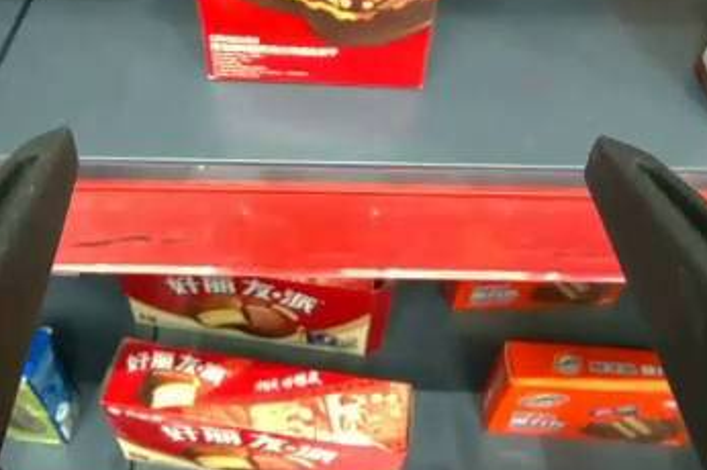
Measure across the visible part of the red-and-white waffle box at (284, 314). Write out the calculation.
Physical span ≈ 26.5 cm
Opposite edges: (132, 309), (388, 318)
Span in pixels = sqrt((388 - 132)^2 + (318 - 309)^2) = 256 px
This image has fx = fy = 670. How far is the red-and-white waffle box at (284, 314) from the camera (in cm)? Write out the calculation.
Depth = focal length * physical span / span in pixels = 670 * 26.5 / 256 = 69.4 cm
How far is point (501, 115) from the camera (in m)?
0.315
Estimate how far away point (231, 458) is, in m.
0.570
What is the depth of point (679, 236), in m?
0.095
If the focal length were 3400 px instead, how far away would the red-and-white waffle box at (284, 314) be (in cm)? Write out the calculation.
Depth = focal length * physical span / span in pixels = 3400 * 26.5 / 256 = 352.0 cm
